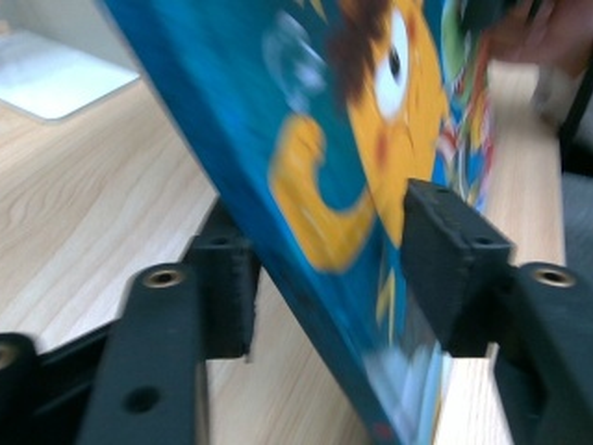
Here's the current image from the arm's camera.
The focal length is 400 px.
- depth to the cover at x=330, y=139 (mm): 96
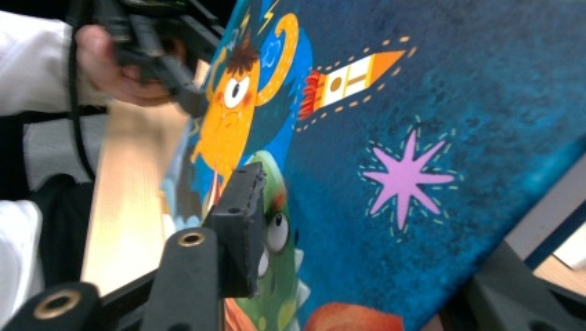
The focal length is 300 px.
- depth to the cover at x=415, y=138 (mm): 83
